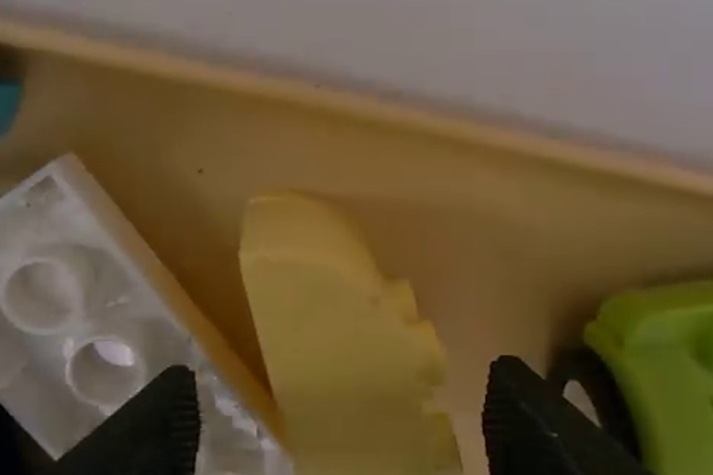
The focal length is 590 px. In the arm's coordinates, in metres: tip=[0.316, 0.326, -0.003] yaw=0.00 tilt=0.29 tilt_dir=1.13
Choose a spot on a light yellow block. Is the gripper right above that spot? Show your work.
Light yellow block: at (354, 363)
Where the gripper would land: (345, 393)
Gap right in the image: about 0.001 m
Gap up in the image: about 0.009 m
Image right, in the arm's axes = (cos(yaw), sin(yaw)) = (cos(0.00), sin(0.00)) = (1.000, 0.000)
Image up, in the arm's axes = (-sin(yaw), cos(yaw)) = (0.000, 1.000)
Move = gap right * image right + gap up * image up = 0.001 * (1.000, 0.000) + 0.009 * (0.000, 1.000) = (0.001, 0.009) m
Target = tip + move = (0.316, 0.326) + (0.001, 0.009) = (0.317, 0.335) m
Distance to move = sqrt(0.001^2 + 0.009^2) = 0.009 m
Lined up (within 0.02 m)? 0.009 < 0.02, so yes
